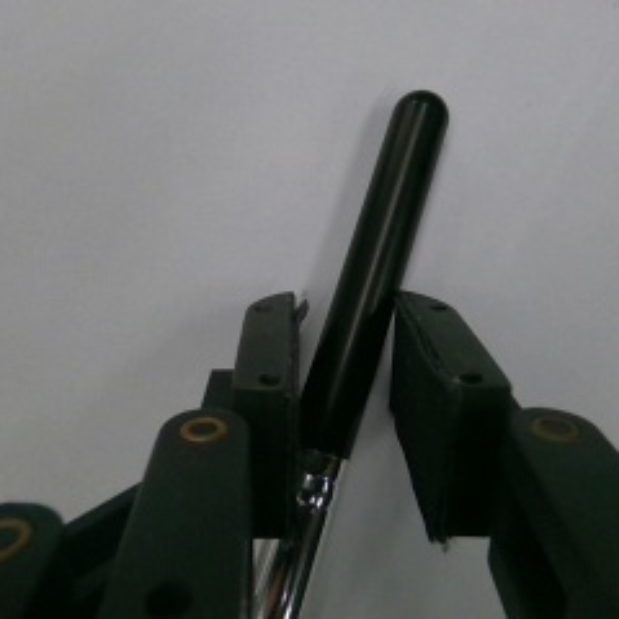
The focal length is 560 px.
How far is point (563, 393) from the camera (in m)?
0.11
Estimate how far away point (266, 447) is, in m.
0.07
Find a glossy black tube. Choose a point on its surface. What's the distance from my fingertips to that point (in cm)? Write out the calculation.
Where the fingertips would meet: pixel (334, 347), depth ≈ 11.4 cm
Glossy black tube: pixel (357, 328), depth ≈ 9.4 cm
Forward = object depth − fingertip depth = 9.4 − 11.4 = -2.0 cm
Right of the fingertips ≈ 0.2 cm
Down from the fingertips ≈ -0.4 cm
Straight-line distance = √(forward² + right² + down²) = √((-2.0)² + 0.2² + (-0.4)²) = 2.0 cm
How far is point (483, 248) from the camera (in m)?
0.12
